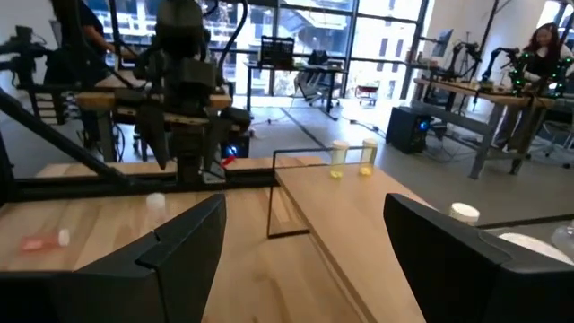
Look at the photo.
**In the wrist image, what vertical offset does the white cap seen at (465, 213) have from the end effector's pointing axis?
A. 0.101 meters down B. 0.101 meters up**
A

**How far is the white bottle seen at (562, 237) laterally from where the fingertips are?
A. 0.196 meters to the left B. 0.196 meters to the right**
B

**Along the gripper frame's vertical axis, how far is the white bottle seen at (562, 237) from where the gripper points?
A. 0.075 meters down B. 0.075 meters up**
A

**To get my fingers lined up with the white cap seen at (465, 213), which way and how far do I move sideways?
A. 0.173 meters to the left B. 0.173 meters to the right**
B

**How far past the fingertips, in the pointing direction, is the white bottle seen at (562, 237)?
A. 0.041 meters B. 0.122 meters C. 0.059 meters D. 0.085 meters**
D

